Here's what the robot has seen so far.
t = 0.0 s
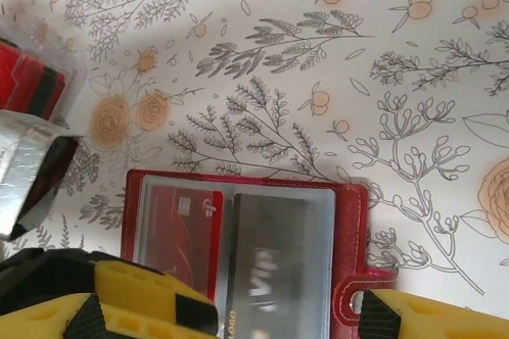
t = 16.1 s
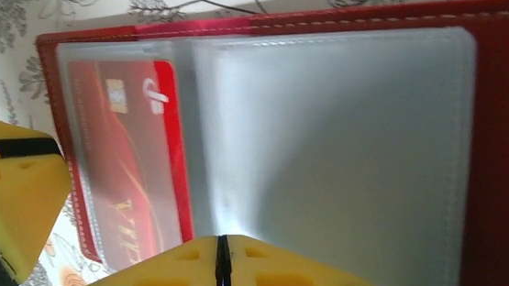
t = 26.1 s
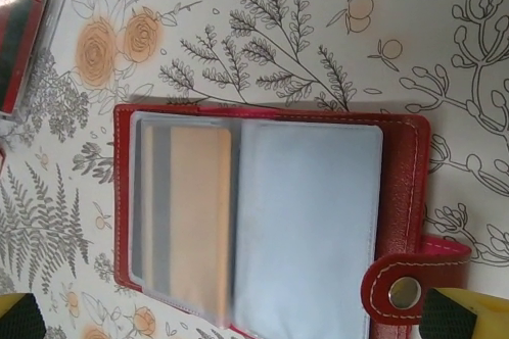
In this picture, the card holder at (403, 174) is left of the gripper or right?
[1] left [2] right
2
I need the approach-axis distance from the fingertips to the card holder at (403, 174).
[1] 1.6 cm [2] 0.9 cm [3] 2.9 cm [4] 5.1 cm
4
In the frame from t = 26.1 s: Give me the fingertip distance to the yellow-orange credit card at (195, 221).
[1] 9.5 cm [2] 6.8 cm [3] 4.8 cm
1
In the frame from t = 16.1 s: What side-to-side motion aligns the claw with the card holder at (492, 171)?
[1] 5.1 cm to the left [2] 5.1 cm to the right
2
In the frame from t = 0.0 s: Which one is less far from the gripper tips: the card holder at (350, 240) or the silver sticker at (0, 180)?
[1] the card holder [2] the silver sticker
2
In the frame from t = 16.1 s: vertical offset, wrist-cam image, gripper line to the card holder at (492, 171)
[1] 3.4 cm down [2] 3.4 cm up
2
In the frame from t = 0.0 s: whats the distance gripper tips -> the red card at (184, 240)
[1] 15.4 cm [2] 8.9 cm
1
